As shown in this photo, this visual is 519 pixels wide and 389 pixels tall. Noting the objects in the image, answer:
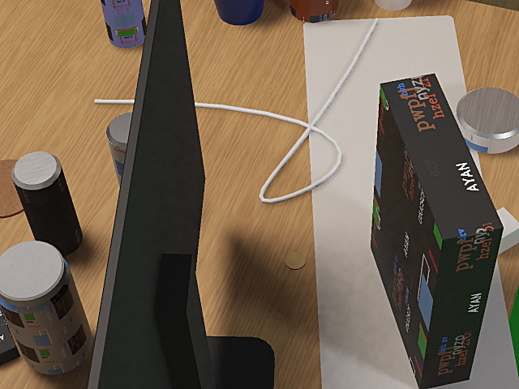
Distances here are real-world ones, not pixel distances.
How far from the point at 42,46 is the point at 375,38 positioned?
449mm

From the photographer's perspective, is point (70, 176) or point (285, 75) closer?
point (70, 176)

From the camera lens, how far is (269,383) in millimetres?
1071

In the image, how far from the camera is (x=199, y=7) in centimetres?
144.6

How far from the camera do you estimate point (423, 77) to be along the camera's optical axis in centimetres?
97.4

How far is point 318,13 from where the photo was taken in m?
1.396

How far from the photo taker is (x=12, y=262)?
1.013m

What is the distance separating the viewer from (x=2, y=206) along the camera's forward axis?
1.241m

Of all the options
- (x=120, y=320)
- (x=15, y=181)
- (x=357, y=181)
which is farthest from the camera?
(x=357, y=181)

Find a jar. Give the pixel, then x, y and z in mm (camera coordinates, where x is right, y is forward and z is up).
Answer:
[44,308], at (-207, 1001, -109)

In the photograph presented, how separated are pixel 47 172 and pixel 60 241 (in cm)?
10.2

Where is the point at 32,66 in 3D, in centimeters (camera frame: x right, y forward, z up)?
(-30.4, 139.1, 17.2)

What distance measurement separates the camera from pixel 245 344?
1.102 metres

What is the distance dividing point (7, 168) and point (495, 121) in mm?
593

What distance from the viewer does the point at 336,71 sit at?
4.450 ft

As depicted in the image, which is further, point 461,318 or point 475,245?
point 461,318

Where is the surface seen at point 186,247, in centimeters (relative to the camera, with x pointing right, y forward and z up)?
(-7.0, 100.1, -5.1)

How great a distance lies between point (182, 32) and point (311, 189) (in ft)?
1.082

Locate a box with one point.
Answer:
(431, 230)
